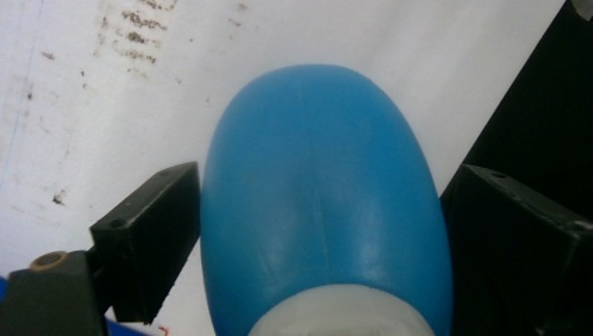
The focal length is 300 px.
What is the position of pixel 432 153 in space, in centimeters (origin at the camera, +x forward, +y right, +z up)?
(21.8, 9.8, 1.1)

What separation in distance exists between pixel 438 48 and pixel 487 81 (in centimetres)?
4.2

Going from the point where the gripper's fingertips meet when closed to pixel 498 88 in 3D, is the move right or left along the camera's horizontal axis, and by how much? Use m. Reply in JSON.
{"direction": "right", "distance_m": 0.129}

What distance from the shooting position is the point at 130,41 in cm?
19.8

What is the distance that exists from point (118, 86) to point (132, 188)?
2.88 inches

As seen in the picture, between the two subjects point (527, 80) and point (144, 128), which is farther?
point (527, 80)

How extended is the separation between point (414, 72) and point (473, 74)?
4.1cm

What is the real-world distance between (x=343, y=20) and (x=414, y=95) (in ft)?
0.228

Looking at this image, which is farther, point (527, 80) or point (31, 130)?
point (527, 80)

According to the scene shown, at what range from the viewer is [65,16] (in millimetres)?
194

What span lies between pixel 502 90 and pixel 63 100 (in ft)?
0.995

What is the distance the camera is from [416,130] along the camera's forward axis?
0.214m

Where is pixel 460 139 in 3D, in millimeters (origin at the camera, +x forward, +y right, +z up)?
(216, 117, 21)

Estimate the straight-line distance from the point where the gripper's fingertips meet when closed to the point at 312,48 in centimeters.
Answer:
12.0

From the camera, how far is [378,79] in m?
0.205

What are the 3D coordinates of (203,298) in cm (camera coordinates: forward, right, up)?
(24.8, -7.6, -10.7)

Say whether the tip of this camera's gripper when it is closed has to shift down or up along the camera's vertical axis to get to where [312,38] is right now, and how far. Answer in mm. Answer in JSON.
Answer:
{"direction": "up", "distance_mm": 87}

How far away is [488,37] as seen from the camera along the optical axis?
0.199 meters

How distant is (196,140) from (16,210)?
0.152m

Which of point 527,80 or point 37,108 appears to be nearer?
point 37,108

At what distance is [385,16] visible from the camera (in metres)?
0.195

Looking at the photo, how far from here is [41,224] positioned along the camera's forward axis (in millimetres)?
232

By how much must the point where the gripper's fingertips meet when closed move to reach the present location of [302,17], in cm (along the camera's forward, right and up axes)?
(8.3, -0.6, 9.9)

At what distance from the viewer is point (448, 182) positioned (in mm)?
224

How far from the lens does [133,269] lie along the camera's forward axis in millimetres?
67
